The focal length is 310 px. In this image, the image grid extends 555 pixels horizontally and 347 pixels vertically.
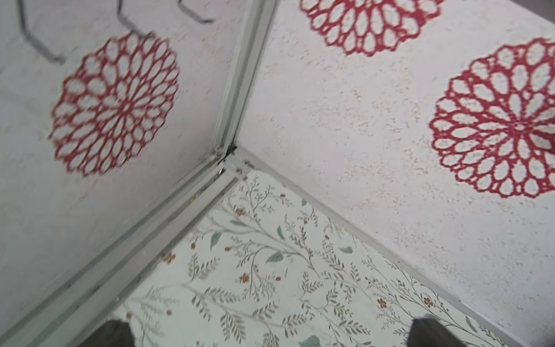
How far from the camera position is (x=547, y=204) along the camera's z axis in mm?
445

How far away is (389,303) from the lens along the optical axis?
0.484m

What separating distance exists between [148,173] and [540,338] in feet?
2.286

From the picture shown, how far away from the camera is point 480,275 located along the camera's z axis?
1.789ft

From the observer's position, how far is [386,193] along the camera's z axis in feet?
1.849

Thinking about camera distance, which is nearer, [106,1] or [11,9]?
[11,9]

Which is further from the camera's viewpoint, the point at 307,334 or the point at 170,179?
the point at 170,179

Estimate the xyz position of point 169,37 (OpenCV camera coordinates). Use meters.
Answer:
(-0.113, -0.134, 0.320)

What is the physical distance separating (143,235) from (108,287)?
80 millimetres

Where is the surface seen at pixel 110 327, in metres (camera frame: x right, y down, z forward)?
(-0.041, 0.035, 0.078)

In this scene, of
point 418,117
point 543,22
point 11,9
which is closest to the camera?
point 11,9

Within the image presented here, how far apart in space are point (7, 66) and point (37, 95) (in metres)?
0.032

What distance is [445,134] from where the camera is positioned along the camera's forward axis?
1.538 feet

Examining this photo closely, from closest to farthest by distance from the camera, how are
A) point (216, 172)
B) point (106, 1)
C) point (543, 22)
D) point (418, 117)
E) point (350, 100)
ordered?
point (106, 1) < point (543, 22) < point (418, 117) < point (350, 100) < point (216, 172)

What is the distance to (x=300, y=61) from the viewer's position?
526 millimetres

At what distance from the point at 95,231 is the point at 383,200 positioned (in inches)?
18.15

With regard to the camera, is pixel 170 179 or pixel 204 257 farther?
pixel 170 179

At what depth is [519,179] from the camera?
449 millimetres

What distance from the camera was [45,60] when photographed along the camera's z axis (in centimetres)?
22.3

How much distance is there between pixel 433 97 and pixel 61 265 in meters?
0.534

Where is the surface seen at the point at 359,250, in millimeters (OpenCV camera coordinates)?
(139, 123, 531)

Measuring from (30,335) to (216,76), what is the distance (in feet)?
1.164

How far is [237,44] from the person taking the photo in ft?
1.389
